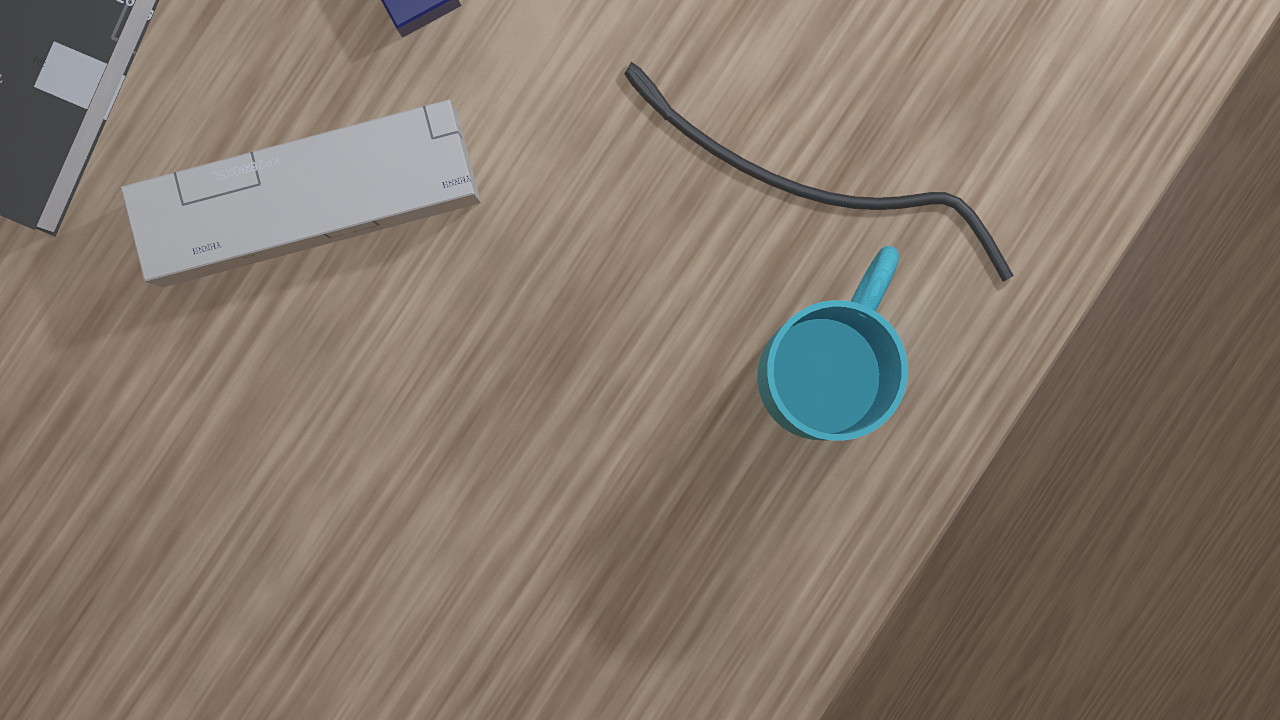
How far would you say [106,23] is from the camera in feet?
3.043

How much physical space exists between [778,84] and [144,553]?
0.412 metres

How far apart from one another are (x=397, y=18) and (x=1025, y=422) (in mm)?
876

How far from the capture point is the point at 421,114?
36.18 inches

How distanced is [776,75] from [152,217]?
32.9cm

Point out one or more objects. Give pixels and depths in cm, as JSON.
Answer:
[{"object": "mug", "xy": [837, 363], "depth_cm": 94.3}]

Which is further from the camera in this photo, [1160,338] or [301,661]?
[1160,338]

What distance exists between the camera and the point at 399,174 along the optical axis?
36.13 inches

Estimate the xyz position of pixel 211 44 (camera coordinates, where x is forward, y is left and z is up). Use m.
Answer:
(0.959, 0.226, 0.166)

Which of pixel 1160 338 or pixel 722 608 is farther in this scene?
pixel 1160 338

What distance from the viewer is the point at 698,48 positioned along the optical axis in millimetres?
955

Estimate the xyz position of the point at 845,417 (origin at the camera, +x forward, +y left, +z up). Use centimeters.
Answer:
(94.2, -10.6, -3.0)

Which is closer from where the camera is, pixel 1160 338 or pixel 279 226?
pixel 279 226

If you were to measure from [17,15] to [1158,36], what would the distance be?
589 mm

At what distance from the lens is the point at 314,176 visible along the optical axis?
3.013ft

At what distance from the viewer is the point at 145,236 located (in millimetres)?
918

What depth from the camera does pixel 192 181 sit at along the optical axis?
0.919 m

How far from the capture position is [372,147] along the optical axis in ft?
3.013
